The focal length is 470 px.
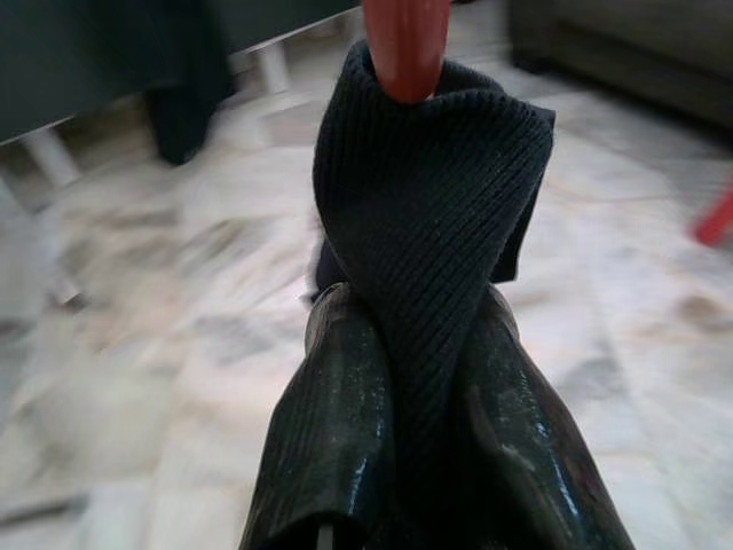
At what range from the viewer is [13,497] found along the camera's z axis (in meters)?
0.81

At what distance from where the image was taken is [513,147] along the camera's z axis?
6.7 cm

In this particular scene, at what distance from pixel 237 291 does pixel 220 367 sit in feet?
0.63

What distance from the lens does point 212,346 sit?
0.96 m

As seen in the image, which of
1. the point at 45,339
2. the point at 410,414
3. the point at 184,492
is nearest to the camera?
the point at 410,414

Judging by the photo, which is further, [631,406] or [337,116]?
[631,406]

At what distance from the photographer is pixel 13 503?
0.81m

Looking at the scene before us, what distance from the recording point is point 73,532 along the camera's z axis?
78.4cm

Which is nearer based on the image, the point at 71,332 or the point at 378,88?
the point at 378,88

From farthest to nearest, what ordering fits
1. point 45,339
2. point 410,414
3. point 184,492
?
point 45,339, point 184,492, point 410,414

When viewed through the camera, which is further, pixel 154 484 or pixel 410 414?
pixel 154 484

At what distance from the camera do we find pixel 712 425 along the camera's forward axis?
2.689 ft

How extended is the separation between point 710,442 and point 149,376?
104.5cm

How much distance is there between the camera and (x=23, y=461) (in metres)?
0.84

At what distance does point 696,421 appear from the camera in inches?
32.43

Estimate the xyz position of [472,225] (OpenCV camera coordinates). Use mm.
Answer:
(14, -7, 66)

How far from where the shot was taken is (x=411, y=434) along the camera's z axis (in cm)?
6.1

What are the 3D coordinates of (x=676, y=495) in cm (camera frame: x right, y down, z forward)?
(50.8, 36.7, 77.1)

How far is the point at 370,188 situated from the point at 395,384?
0.03 metres

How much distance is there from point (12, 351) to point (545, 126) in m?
1.22

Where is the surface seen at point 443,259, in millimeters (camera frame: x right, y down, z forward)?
(10, -2, 65)

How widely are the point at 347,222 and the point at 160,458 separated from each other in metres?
0.91

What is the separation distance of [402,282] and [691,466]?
3.157 feet
